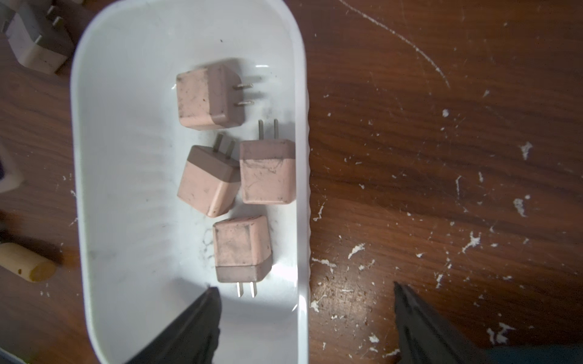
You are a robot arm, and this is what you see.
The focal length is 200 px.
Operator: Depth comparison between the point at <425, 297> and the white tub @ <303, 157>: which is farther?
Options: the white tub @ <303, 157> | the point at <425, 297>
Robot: the point at <425, 297>
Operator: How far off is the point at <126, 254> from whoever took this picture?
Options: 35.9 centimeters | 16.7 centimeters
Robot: 16.7 centimeters
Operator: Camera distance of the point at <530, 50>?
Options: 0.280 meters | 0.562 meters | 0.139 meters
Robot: 0.139 meters
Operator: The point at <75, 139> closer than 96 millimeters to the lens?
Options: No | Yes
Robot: No
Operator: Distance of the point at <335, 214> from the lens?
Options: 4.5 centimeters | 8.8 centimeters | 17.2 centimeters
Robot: 17.2 centimeters
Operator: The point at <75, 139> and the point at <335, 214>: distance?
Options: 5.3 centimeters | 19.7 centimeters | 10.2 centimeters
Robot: 19.7 centimeters
